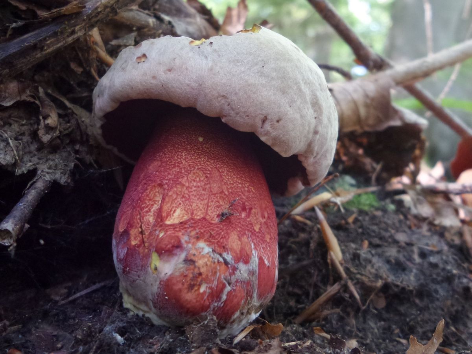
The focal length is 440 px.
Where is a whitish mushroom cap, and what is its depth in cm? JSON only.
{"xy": [234, 91], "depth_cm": 15.3}
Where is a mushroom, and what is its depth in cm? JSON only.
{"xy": [210, 169], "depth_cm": 17.8}
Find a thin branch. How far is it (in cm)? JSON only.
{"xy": [87, 291], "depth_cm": 18.5}
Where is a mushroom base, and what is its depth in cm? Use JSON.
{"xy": [196, 227], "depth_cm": 16.2}
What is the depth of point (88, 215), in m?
0.203
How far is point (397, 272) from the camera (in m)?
0.232
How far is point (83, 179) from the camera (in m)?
0.198
